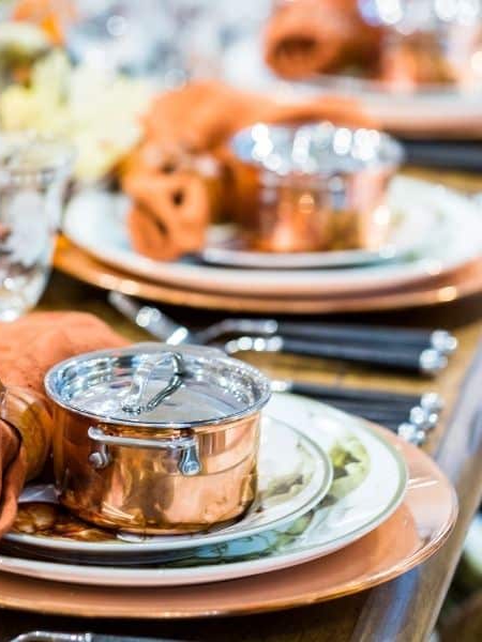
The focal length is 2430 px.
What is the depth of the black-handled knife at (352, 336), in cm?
141.2
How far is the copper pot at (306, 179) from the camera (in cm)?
152.0
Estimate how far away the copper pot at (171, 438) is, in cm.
108.9
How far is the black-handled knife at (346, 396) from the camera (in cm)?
132.1
